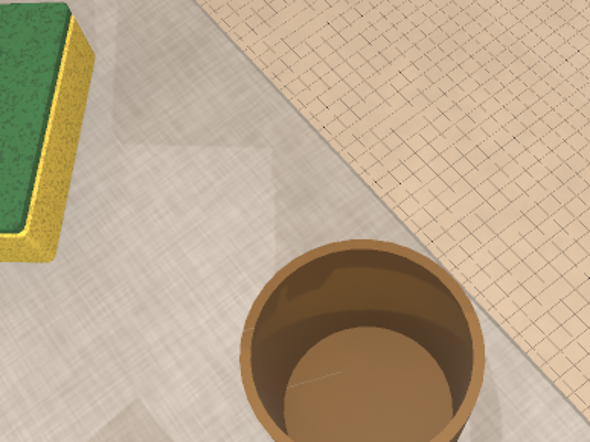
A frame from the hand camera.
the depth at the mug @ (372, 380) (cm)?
27.2 centimetres.
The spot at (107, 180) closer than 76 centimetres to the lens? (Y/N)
Y.
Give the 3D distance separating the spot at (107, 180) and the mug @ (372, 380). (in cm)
14.0 centimetres.
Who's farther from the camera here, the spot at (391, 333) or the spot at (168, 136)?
The spot at (168, 136).
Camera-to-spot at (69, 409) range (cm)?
28.4 centimetres.
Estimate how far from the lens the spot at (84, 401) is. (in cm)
28.4 centimetres.
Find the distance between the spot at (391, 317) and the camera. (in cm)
26.6 centimetres.
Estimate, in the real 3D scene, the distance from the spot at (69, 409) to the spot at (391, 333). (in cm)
12.3 centimetres.
